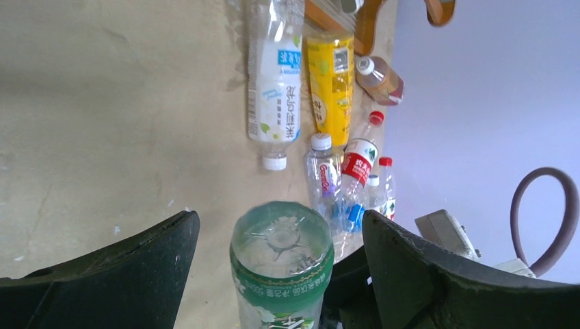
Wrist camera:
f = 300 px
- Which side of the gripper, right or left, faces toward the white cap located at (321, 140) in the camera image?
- right
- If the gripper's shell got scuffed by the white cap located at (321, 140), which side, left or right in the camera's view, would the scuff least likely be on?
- left
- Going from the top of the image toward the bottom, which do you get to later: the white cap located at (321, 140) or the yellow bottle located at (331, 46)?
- the white cap
